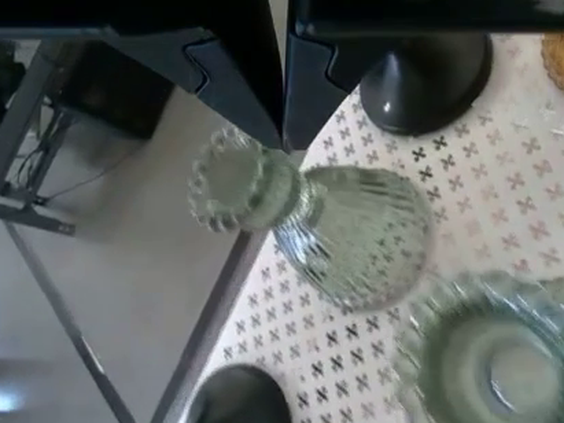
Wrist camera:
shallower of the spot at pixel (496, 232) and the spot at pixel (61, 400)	the spot at pixel (496, 232)
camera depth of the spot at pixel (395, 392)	0.18 m
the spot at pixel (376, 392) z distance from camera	0.19 m
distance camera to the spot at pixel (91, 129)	3.00 m
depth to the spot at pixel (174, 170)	2.21 m
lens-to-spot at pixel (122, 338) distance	2.12 m
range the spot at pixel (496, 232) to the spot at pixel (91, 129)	3.17 m
